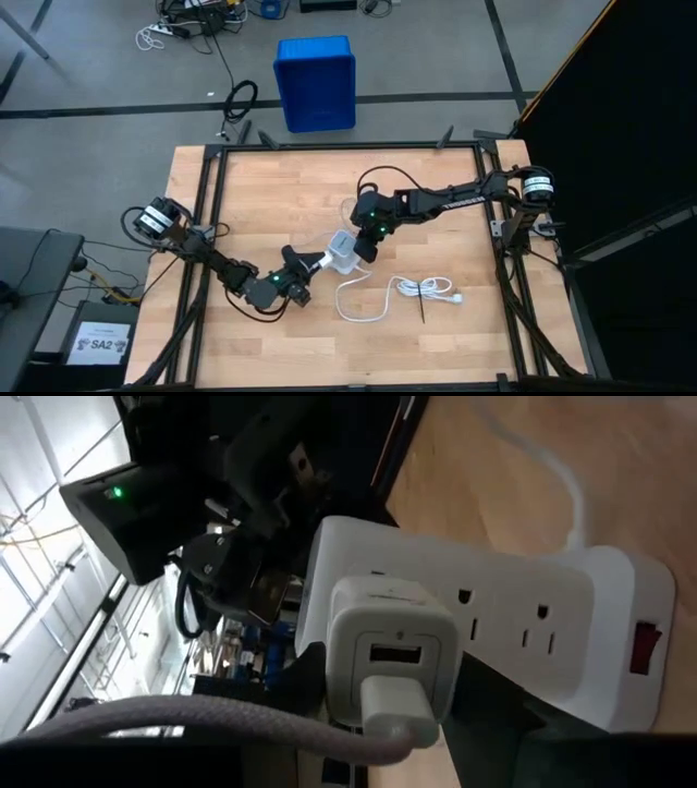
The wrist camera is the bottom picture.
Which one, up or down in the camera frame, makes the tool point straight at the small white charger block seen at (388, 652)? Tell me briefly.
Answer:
Needs to go up.
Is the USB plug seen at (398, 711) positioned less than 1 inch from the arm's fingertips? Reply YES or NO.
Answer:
NO
